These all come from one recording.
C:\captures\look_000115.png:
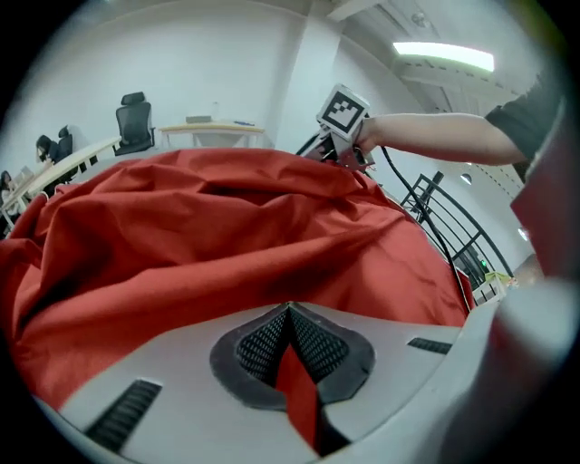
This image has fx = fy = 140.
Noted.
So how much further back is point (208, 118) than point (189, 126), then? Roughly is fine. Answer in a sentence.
The range offset of point (208, 118) beyond point (189, 126) is 0.2 m.
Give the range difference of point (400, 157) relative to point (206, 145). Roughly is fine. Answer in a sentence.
In this image, point (400, 157) is behind point (206, 145) by roughly 1.1 m.
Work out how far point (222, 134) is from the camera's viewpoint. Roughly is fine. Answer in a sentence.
The distance from the camera to point (222, 134) comes out to 1.7 m.
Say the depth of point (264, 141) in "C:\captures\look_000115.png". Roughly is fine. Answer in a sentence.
The range from the camera to point (264, 141) in "C:\captures\look_000115.png" is 2.0 m.
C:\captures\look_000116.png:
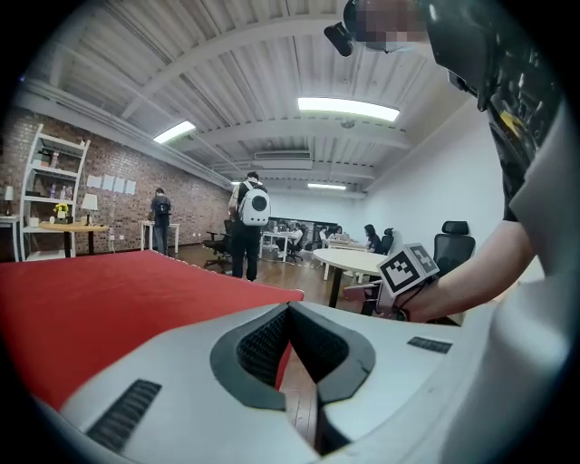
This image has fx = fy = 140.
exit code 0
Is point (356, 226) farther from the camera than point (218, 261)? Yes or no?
yes
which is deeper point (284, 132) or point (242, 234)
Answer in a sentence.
For point (284, 132) versus point (242, 234), the deeper object is point (284, 132).
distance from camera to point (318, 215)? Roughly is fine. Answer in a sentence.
From the viewpoint of this photo, point (318, 215) is 5.1 m away.
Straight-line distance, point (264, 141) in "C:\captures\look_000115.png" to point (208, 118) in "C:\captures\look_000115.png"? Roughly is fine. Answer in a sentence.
The distance from point (264, 141) in "C:\captures\look_000115.png" to point (208, 118) in "C:\captures\look_000115.png" is 1.1 m.
